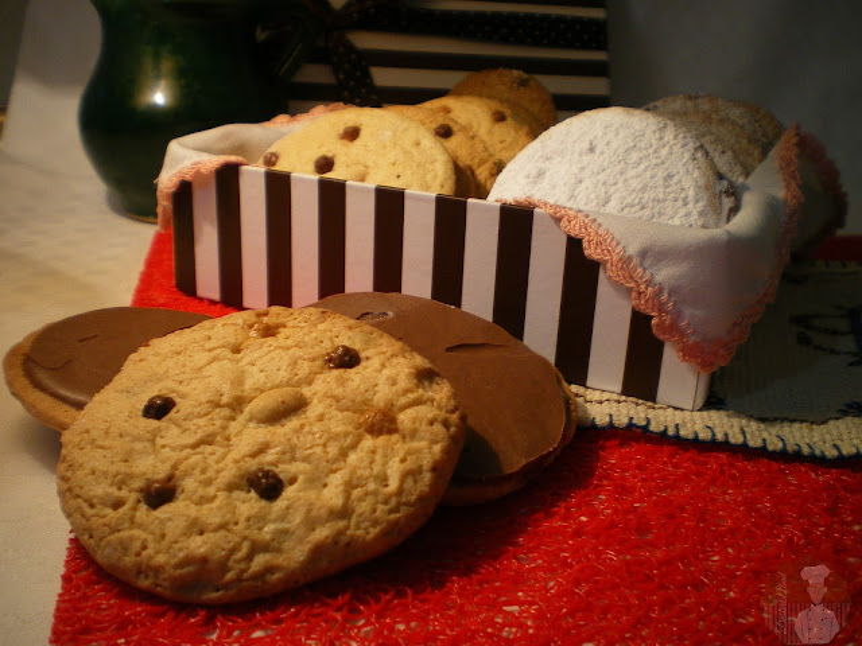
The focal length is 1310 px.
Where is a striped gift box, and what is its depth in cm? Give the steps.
Pixel: (423, 259)
Opposite edges: (173, 198), (706, 376)
Span in pixels = sqrt((706 - 173)^2 + (376 - 198)^2) = 562 px
Actual span ≈ 16.2 cm
Depth = focal length * actual span / span in pixels = 1310 * 16.2 / 562 = 37.8 cm
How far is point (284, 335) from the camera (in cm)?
31.4
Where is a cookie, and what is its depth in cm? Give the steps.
Pixel: (256, 456)
Opposite edges: (62, 501), (454, 408)
Span in pixels = sqrt((454 - 62)^2 + (501 - 408)^2) = 403 px
Actual span ≈ 8.9 cm
Depth = focal length * actual span / span in pixels = 1310 * 8.9 / 403 = 28.9 cm
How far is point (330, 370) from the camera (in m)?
0.30
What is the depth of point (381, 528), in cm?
28.1
